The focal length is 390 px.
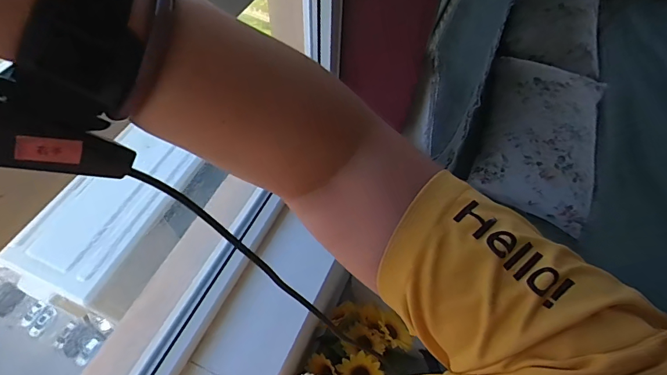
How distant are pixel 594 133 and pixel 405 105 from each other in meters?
0.797

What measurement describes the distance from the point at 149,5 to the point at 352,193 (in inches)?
5.19

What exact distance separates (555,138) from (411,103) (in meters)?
0.621

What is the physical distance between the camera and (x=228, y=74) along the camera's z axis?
18.1cm

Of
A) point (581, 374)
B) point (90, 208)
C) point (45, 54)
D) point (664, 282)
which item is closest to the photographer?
point (45, 54)

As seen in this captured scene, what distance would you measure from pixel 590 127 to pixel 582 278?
1285 mm

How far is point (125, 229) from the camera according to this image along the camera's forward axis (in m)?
0.793

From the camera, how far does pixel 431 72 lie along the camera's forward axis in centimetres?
76.4

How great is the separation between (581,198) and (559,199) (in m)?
0.080

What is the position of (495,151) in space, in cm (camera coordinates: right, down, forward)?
(50.4, -11.3, 121.4)

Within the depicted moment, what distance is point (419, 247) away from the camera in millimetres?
215

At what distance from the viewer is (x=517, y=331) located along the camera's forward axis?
0.196 meters

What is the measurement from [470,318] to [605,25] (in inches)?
71.68

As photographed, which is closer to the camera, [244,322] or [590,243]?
[244,322]

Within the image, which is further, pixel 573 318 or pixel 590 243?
pixel 590 243

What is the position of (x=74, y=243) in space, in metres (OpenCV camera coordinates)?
(-0.523, 0.113, 0.788)

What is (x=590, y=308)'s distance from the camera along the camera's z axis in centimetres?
19.5

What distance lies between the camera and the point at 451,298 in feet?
0.696

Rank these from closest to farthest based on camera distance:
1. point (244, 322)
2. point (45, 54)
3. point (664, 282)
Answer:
point (45, 54) < point (244, 322) < point (664, 282)

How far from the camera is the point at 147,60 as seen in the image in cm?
16.0

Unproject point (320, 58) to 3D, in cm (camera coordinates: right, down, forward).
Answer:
(-2.4, -23.8, 71.9)

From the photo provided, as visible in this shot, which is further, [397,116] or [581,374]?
[397,116]

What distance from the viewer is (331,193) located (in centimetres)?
22.3
